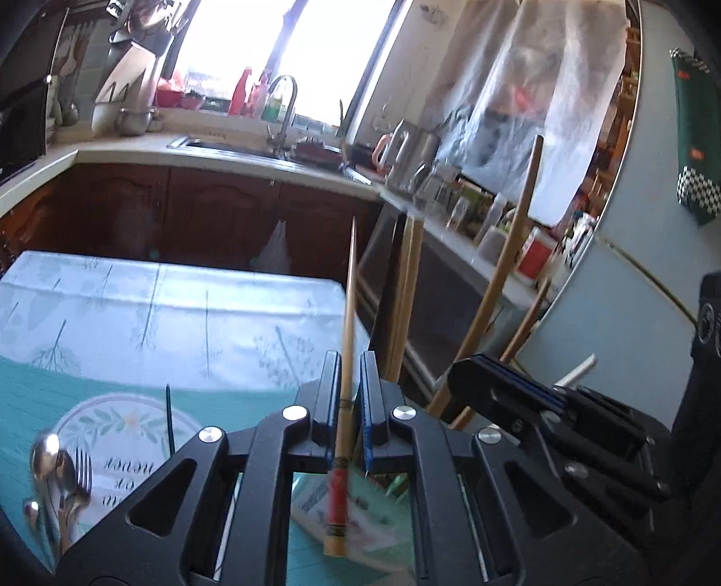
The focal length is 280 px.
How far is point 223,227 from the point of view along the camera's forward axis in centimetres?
78.4

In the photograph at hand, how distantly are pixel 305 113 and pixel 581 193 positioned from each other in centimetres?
128.3

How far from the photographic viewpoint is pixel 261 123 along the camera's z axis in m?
1.077

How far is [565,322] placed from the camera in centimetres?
42.8

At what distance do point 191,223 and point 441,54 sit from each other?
147.1cm

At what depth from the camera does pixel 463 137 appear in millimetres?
1000

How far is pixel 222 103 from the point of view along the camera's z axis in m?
1.014

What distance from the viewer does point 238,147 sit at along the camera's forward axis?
968 millimetres

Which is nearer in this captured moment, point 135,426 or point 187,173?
point 135,426

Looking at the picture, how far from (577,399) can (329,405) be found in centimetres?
8.7

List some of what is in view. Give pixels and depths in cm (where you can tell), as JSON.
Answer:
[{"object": "bamboo chopstick", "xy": [349, 293]}, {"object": "teal tablecloth", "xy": [180, 311], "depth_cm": 31.5}, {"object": "round printed placemat", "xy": [126, 428]}, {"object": "fork", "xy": [83, 490]}]

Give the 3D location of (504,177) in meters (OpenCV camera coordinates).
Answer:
(0.564, -0.397, 0.871)

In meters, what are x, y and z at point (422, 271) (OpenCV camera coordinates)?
(0.198, -0.035, 0.773)

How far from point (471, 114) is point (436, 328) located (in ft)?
3.082

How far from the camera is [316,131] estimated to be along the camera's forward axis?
4.149 feet

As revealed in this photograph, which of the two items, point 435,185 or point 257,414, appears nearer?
point 257,414

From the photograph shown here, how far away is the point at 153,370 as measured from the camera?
0.229m

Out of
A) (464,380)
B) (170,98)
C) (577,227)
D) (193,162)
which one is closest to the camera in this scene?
(464,380)
